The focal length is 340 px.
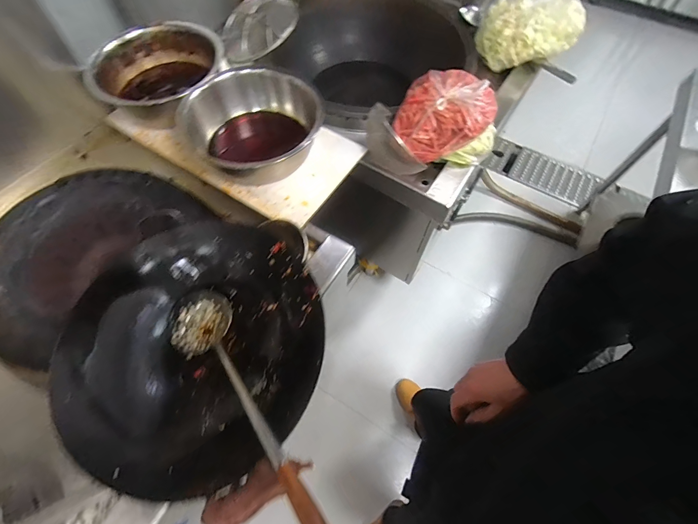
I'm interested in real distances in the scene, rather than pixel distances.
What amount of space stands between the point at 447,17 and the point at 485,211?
98.1cm

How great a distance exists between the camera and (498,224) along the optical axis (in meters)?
1.783

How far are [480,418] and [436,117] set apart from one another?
76.6cm

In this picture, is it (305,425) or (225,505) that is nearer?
(225,505)

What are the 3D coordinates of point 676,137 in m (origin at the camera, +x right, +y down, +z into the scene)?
(1.068, -0.405, 1.105)

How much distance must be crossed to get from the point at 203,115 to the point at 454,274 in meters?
1.265

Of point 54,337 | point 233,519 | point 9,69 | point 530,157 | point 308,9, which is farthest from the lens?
point 530,157

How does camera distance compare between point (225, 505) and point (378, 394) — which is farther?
point (378, 394)

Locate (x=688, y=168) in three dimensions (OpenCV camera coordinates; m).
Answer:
(1.064, -0.293, 1.062)

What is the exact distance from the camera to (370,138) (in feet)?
3.149

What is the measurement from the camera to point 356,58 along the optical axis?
151.2cm

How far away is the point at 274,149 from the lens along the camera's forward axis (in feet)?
3.535

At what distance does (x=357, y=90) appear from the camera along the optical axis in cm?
163.2

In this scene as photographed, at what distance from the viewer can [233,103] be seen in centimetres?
91.4

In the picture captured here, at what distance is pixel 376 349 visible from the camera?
1.561 m

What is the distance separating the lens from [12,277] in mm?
704

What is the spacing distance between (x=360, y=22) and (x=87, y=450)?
64.71 inches

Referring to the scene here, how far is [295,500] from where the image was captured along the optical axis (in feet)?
1.388

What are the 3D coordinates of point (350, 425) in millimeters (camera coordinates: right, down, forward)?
(7, 677, 1401)

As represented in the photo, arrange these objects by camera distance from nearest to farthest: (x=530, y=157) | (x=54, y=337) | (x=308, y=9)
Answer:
(x=54, y=337)
(x=308, y=9)
(x=530, y=157)

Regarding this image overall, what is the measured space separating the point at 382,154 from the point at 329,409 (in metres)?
1.030

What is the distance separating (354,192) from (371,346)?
2.325 feet

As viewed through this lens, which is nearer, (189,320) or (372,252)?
(189,320)
